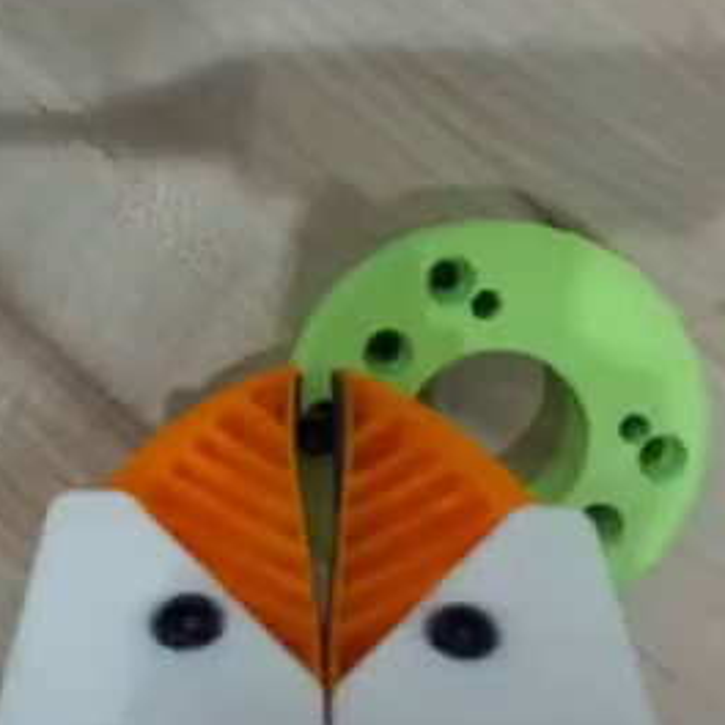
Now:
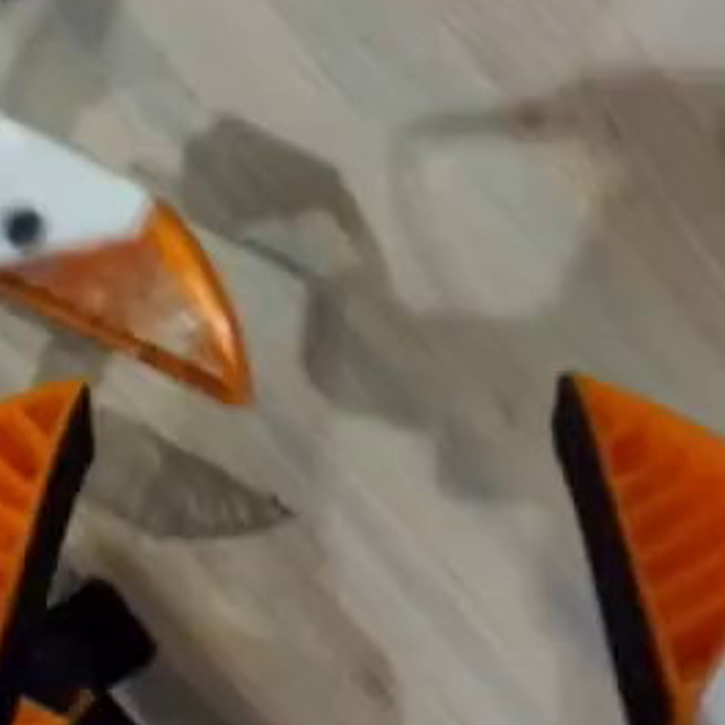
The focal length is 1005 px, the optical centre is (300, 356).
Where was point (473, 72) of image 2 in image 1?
out of view
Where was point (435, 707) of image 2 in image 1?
out of view
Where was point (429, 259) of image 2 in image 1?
out of view
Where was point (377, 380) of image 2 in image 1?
out of view
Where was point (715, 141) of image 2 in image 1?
hidden
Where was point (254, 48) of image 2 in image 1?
out of view
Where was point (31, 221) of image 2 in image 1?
out of view
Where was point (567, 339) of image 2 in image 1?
out of view
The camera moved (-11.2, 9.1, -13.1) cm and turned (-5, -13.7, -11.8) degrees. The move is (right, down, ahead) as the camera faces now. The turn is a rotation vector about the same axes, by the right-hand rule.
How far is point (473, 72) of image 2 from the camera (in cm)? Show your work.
Same point in image 1: out of view, so can't triangulate
Estimated depth ≈ 37.3 cm
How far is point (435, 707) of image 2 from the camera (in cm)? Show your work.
Same point in image 1: out of view, so can't triangulate
Estimated depth ≈ 43.8 cm
